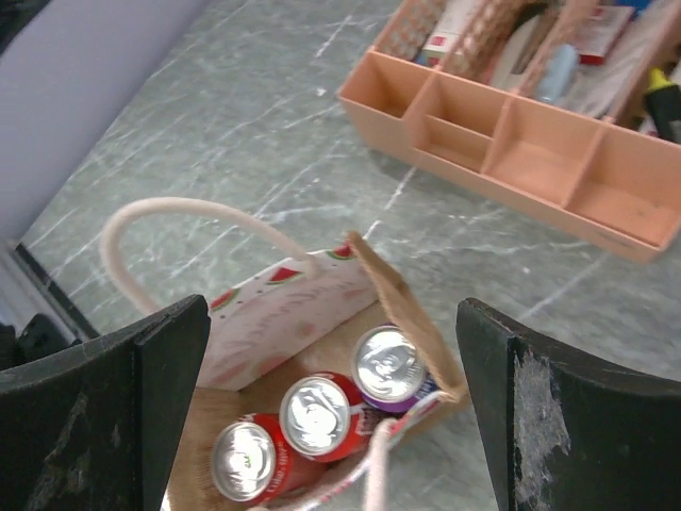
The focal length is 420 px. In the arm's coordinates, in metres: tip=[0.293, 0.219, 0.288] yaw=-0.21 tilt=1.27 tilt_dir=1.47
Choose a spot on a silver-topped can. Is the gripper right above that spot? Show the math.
Silver-topped can: pixel (394, 380)
Spot straight below the gripper: (410, 348)
Error right in the image ≈ -0.020 m
Error up in the image ≈ -0.017 m
Image right, in the arm's axes = (cos(yaw), sin(yaw)) = (cos(-0.21), sin(-0.21)) = (0.978, -0.208)
Image up, in the arm's axes = (-sin(yaw), cos(yaw)) = (0.208, 0.978)
Move = error right × image right + error up × image up = -0.020 × (0.978, -0.208) + (-0.017) × (0.208, 0.978) = (-0.023, -0.012) m
Goal = tip + move = (0.293, 0.219) + (-0.023, -0.012) = (0.270, 0.207) m
Distance to move = √((-0.023)² + (-0.012)²) = 0.026 m
Lined up (within 0.02 m)? 0.026 ≥ 0.02, so no
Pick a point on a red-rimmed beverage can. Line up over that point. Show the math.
Red-rimmed beverage can: pixel (327, 419)
Spot straight below the gripper: (410, 348)
Error right in the image ≈ -0.070 m
Error up in the image ≈ -0.042 m
Image right, in the arm's axes = (cos(yaw), sin(yaw)) = (cos(-0.21), sin(-0.21)) = (0.978, -0.208)
Image up, in the arm's axes = (-sin(yaw), cos(yaw)) = (0.208, 0.978)
Move = error right × image right + error up × image up = -0.070 × (0.978, -0.208) + (-0.042) × (0.208, 0.978) = (-0.077, -0.027) m
Goal = tip + move = (0.293, 0.219) + (-0.077, -0.027) = (0.216, 0.192) m
Distance to move = √((-0.077)² + (-0.027)²) = 0.082 m
Already lined up (within 0.02 m)? 0.082 ≥ 0.02, so no
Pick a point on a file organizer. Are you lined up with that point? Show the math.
File organizer: pixel (599, 180)
Spot straight below the gripper: (410, 348)
Error right in the image ≈ 0.165 m
Error up in the image ≈ 0.171 m
Image right, in the arm's axes = (cos(yaw), sin(yaw)) = (cos(-0.21), sin(-0.21)) = (0.978, -0.208)
Image up, in the arm's axes = (-sin(yaw), cos(yaw)) = (0.208, 0.978)
Move = error right × image right + error up × image up = 0.165 × (0.978, -0.208) + 0.171 × (0.208, 0.978) = (0.197, 0.133) m
Goal = tip + move = (0.293, 0.219) + (0.197, 0.133) = (0.490, 0.352) m
Distance to move = √(0.197² + 0.133²) = 0.238 m
Lined up (within 0.02 m)? 0.238 ≥ 0.02, so no
